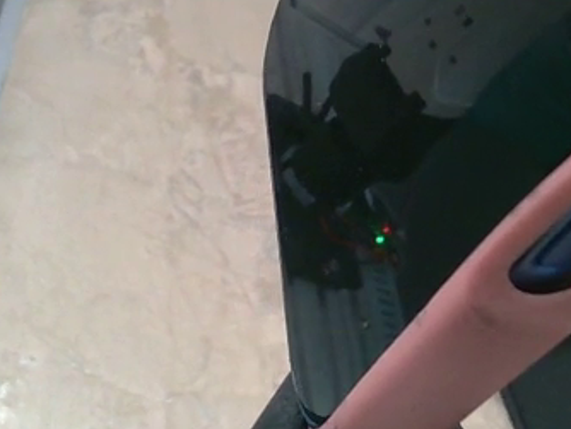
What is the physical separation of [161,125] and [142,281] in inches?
5.10

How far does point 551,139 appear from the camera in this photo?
0.182ft

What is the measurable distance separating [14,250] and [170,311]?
0.107 meters

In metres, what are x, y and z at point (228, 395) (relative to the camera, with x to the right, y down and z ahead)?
(-0.029, 0.094, 0.361)

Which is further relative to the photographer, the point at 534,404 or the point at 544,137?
the point at 534,404

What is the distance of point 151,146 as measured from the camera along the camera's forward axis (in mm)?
473

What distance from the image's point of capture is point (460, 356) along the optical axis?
0.208ft

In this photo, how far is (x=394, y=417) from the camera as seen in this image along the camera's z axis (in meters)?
0.070

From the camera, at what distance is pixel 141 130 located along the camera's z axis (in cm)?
48.3

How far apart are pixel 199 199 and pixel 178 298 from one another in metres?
0.074

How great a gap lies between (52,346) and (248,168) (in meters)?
0.162

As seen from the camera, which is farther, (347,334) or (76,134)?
(76,134)

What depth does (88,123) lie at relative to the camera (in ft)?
1.603

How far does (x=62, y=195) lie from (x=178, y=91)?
0.118 m

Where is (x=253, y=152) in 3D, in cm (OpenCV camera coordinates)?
(-2.1, -4.3, 46.7)

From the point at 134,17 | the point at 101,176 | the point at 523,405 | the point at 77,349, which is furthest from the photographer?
the point at 134,17

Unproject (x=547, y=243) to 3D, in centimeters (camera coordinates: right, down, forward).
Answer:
(2.1, 0.2, 5.3)

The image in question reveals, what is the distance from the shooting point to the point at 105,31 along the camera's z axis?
1.819ft

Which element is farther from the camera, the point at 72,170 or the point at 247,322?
the point at 72,170

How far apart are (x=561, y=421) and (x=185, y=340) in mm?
204

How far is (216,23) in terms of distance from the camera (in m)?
0.558

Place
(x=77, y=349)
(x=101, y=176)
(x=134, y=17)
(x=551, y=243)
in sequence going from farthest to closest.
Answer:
(x=134, y=17) → (x=101, y=176) → (x=77, y=349) → (x=551, y=243)

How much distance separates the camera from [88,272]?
411mm
